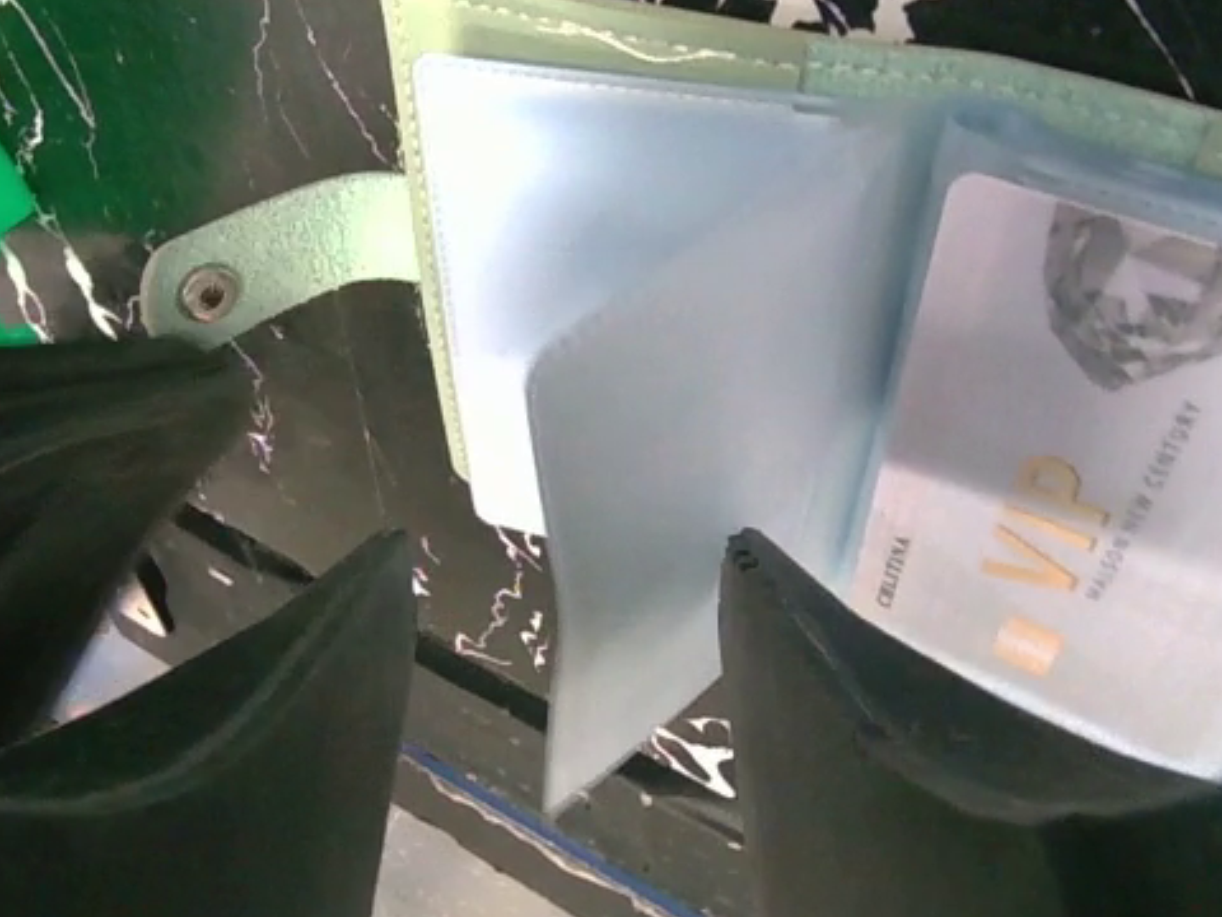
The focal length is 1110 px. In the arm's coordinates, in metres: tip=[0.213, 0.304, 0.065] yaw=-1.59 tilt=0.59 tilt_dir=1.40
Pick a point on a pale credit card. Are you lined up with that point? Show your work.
Pale credit card: pixel (1179, 413)
Where the gripper would land: (694, 334)
Error right in the image ≈ 0.067 m
Error up in the image ≈ 0.030 m (as if seen from straight overhead; perspective puts the point's pixel below the landing spot)
Image right, in the arm's axes = (cos(yaw), sin(yaw)) = (cos(-1.59), sin(-1.59)) = (-0.019, -1.000)
Image up, in the arm's axes = (-sin(yaw), cos(yaw)) = (1.000, -0.019)
Move = error right × image right + error up × image up = 0.067 × (-0.019, -1.000) + 0.030 × (1.000, -0.019) = (0.029, -0.068) m
New position = tip + move = (0.213, 0.304) + (0.029, -0.068) = (0.242, 0.236) m
Length of the move = √(0.029² + (-0.068)²) = 0.074 m
Lined up (within 0.02 m)? 0.074 ≥ 0.02, so no
